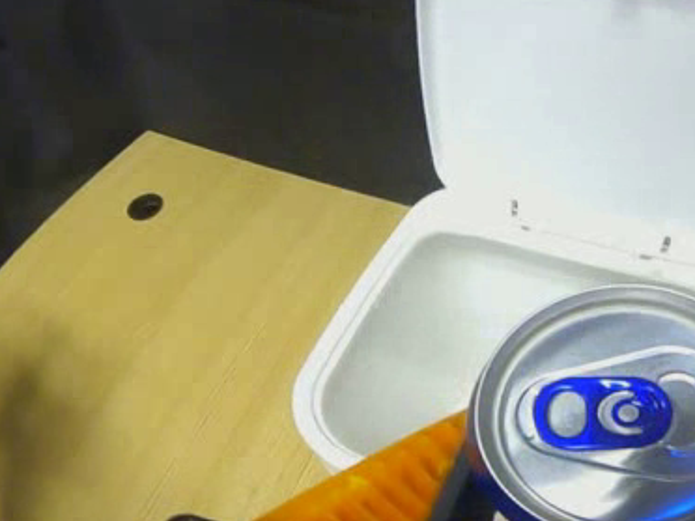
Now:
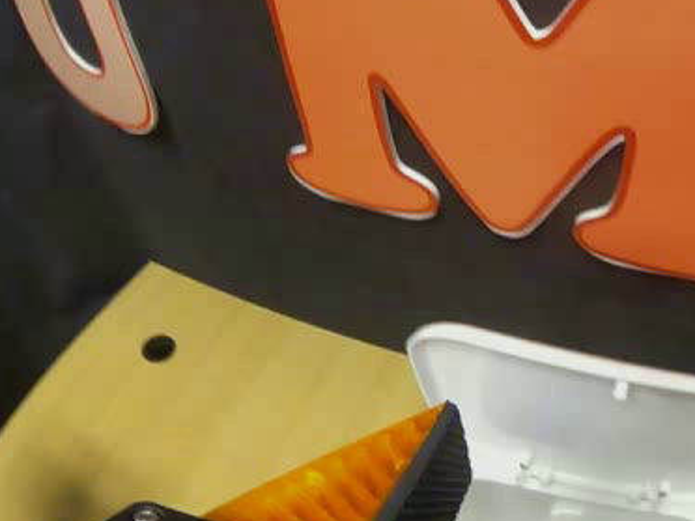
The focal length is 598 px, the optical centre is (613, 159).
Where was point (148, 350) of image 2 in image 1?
[133, 209]
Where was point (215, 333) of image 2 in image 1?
[204, 190]
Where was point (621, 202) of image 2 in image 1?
out of view
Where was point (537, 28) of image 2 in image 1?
out of view
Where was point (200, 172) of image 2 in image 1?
out of view
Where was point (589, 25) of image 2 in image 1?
out of view
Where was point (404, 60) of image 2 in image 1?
out of view
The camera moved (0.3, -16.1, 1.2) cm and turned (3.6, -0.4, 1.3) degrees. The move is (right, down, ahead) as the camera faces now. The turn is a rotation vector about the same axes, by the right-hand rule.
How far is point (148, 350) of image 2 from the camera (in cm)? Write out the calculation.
In image 1: (133, 209)
Lens distortion: too large to triangulate
Depth ≈ 57.4 cm
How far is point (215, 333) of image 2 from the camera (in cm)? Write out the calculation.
In image 1: (204, 190)
Lens distortion: too large to triangulate
Depth ≈ 62.8 cm
